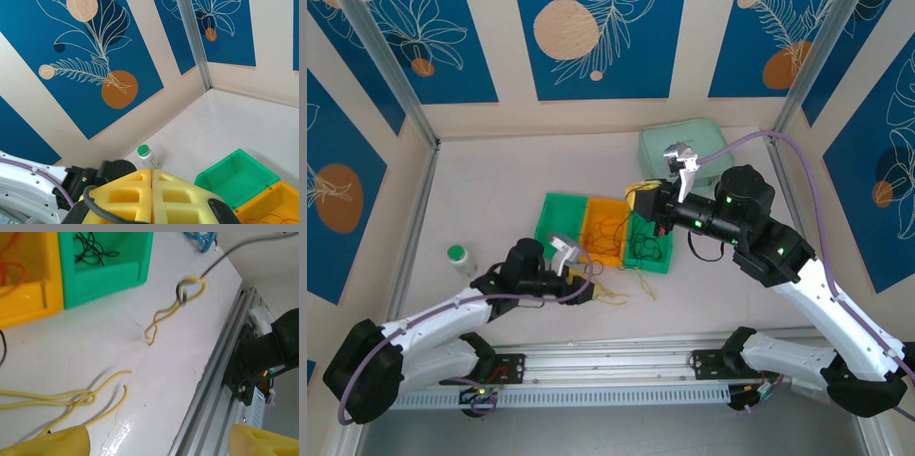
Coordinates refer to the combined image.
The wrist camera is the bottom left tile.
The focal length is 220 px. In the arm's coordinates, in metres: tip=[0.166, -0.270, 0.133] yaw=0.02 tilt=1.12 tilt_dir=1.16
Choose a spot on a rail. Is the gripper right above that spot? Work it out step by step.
Rail: at (200, 427)
Spot straight below the gripper: (62, 455)
Offset right in the picture ≈ 0.172 m
Offset up in the picture ≈ 0.043 m
Picture right, in the arm's axes = (cos(yaw), sin(yaw)) = (cos(0.02), sin(0.02)) = (1.000, 0.020)
Picture up, in the arm's axes = (-sin(yaw), cos(yaw)) = (-0.020, 1.000)
Move = offset right × picture right + offset up × picture up = 0.172 × (1.000, 0.020) + 0.043 × (-0.020, 1.000) = (0.171, 0.046) m
Target = tip + move = (0.166, -0.270) + (0.171, 0.046) = (0.337, -0.224) m
Length of the move = √(0.171² + 0.046²) = 0.177 m
Lined up (within 0.02 m)? 0.177 ≥ 0.02, so no
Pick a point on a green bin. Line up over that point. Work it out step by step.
Green bin: at (115, 259)
Spot straight below the gripper: (62, 455)
Offset right in the picture ≈ 0.012 m
Offset up in the picture ≈ 0.217 m
Picture right, in the arm's axes = (cos(yaw), sin(yaw)) = (cos(0.02), sin(0.02)) = (1.000, 0.020)
Picture up, in the arm's axes = (-sin(yaw), cos(yaw)) = (-0.020, 1.000)
Move = offset right × picture right + offset up × picture up = 0.012 × (1.000, 0.020) + 0.217 × (-0.020, 1.000) = (0.008, 0.217) m
Target = tip + move = (0.166, -0.270) + (0.008, 0.217) = (0.174, -0.053) m
Length of the move = √(0.008² + 0.217²) = 0.217 m
Lined up to begin with (within 0.02 m)? 0.217 ≥ 0.02, so no
